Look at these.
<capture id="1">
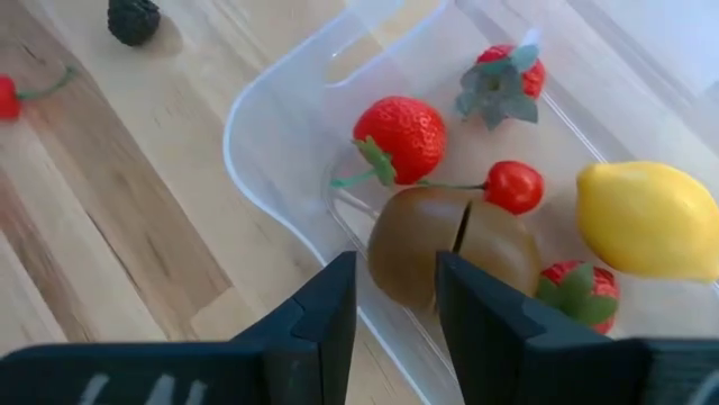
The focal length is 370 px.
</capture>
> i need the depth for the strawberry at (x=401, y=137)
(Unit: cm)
14.7
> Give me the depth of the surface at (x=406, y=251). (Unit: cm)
13.4
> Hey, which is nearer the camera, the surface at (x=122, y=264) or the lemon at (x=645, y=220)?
lemon at (x=645, y=220)
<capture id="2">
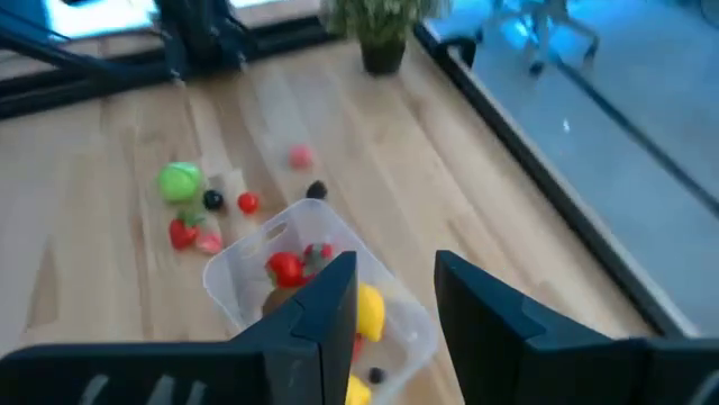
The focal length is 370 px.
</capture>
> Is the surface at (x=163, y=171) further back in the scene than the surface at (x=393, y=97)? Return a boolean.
False
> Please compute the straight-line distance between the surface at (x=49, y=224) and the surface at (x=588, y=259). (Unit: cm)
66.8
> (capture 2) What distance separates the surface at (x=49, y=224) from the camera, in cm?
45.2
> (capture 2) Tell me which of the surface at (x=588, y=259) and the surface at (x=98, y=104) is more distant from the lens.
surface at (x=98, y=104)
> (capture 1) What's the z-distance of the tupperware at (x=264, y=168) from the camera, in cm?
18.9
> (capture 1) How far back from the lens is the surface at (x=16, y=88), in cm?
20.6
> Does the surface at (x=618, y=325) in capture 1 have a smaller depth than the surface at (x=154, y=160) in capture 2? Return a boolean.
True
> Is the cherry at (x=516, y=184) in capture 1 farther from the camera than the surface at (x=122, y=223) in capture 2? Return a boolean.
False
